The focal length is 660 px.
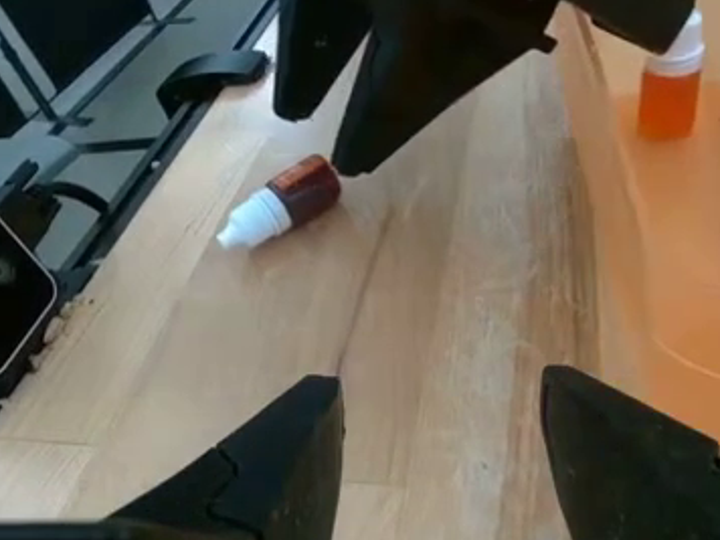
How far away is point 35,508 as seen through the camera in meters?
0.179

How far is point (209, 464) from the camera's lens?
69 millimetres

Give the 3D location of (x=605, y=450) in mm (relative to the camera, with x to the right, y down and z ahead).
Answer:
(31, 23, 81)

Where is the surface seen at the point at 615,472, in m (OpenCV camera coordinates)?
(0.031, 0.025, 0.078)

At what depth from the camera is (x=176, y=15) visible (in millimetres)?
2653

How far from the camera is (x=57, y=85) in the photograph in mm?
2107

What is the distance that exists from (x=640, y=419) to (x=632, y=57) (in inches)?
7.88

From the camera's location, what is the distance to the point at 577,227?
8.18 inches

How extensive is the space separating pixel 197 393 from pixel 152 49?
2.503 m

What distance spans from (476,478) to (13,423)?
14.4cm

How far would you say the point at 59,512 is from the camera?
0.577ft

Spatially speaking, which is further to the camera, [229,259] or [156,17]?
[156,17]

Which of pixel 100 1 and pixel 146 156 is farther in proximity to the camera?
pixel 100 1

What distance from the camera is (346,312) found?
205mm

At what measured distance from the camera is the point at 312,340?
19.9cm

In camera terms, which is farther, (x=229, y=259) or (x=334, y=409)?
(x=229, y=259)

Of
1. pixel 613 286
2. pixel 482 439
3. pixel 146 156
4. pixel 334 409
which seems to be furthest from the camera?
pixel 146 156

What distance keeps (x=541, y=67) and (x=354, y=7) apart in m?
0.099

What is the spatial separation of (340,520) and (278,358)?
0.058 meters

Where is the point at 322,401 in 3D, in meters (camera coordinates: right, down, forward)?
(-0.005, 0.018, 0.087)

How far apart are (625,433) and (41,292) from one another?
0.675 feet

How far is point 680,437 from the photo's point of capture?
0.247 ft

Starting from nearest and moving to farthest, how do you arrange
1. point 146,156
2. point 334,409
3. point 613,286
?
point 334,409
point 613,286
point 146,156
